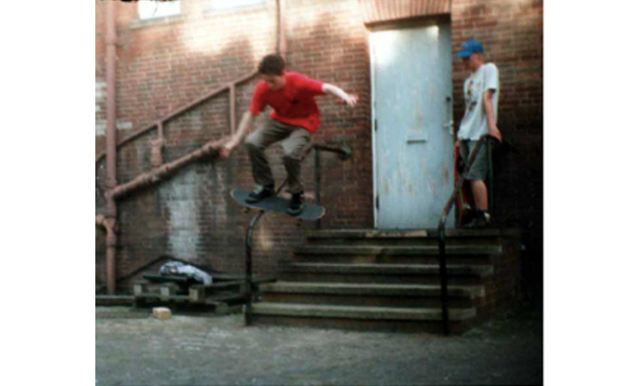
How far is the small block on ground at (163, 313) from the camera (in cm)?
606.6
